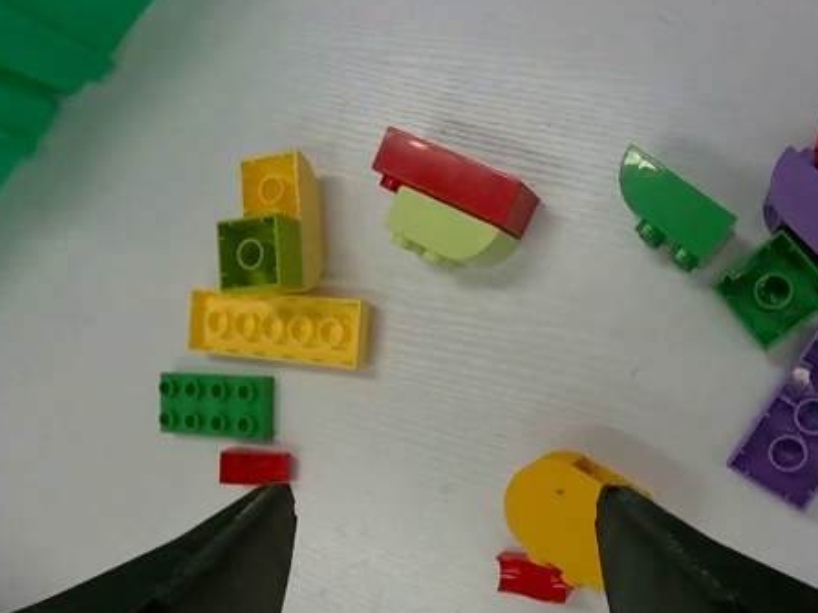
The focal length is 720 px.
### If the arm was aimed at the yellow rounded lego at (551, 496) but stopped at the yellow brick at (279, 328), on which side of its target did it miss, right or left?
left

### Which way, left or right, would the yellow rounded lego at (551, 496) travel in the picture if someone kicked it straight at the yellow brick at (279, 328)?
left

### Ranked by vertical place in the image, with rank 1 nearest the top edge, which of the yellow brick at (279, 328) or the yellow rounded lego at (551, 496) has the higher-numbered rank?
the yellow rounded lego

